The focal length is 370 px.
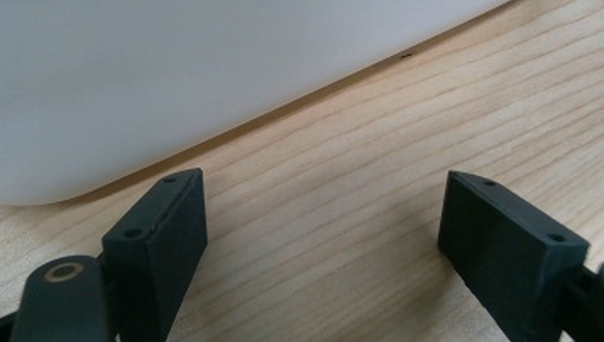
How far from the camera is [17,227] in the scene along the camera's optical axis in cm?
10.4

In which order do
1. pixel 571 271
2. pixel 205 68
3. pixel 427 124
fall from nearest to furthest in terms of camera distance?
pixel 571 271, pixel 205 68, pixel 427 124

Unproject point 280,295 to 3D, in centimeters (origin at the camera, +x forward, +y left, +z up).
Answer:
(9.7, 0.6, -3.3)

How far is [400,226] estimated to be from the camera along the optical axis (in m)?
0.108

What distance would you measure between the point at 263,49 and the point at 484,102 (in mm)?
85

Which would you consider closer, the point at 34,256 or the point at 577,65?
the point at 34,256

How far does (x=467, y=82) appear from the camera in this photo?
0.138 m

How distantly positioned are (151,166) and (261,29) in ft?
0.189

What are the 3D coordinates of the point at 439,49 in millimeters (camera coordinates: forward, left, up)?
(146, -53, 47)

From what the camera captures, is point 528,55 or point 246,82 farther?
point 528,55

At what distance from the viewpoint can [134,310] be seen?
6.3cm

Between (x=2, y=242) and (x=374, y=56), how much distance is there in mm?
127

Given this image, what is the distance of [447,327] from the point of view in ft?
0.312

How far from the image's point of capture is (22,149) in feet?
0.272

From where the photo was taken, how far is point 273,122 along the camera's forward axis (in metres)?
0.126

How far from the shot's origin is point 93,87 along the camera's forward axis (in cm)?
7.9

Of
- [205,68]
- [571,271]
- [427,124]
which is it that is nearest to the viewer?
[571,271]

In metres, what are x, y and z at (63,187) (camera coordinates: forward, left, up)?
(0.096, 0.065, -0.004)

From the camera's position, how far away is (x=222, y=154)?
0.389 ft

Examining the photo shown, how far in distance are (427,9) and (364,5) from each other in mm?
29

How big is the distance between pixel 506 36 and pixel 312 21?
0.324 feet

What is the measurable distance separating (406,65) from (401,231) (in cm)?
6.7

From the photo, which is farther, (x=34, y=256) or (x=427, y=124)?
(x=427, y=124)
